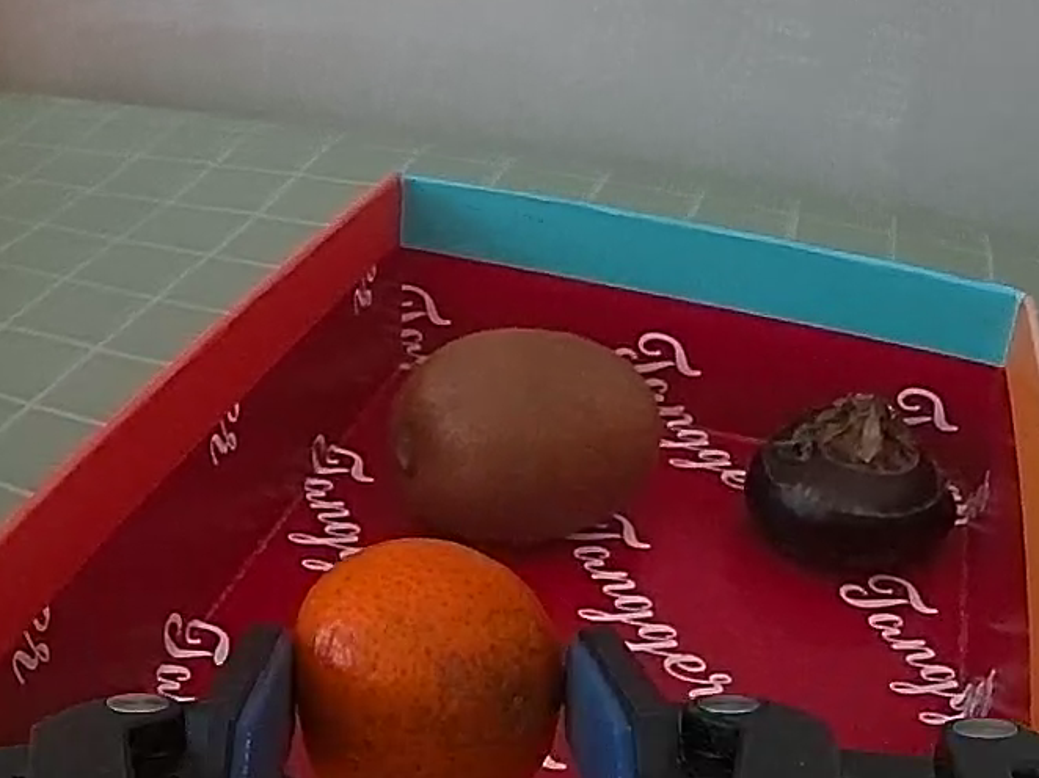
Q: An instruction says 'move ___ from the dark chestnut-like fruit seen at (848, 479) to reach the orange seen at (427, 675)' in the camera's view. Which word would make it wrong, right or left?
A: right
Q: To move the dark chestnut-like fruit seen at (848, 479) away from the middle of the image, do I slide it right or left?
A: right
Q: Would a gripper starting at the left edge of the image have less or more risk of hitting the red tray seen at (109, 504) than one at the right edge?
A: more
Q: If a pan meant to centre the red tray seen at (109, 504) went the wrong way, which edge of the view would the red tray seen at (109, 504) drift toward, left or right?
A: left
